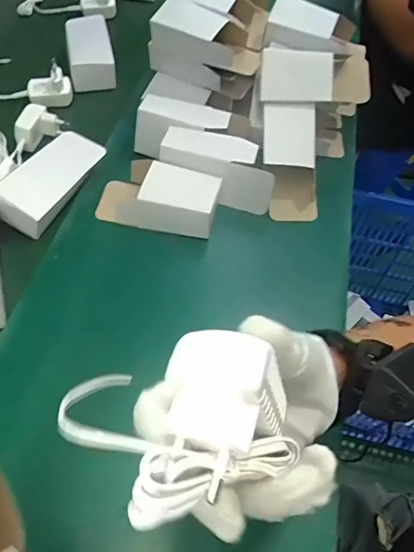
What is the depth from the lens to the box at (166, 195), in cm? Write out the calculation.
Opposite edges: (106, 186), (215, 210)
True span parallel to the image plane ~ 13.6 cm
Span in the image = sqrt((215 - 106)**2 + (210 - 186)**2) = 112 px
Focal length ~ 440 px
Distance from the camera = focal length * true span / span in the image = 440 * 13.6 / 112 = 53.4 cm
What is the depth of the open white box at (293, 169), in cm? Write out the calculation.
Opposite edges: (289, 103), (291, 222)
True span parallel to the image plane ~ 14.6 cm
Span in the image = sqrt((291 - 289)**2 + (222 - 103)**2) = 119 px
Distance from the camera = focal length * true span / span in the image = 440 * 14.6 / 119 = 54.0 cm
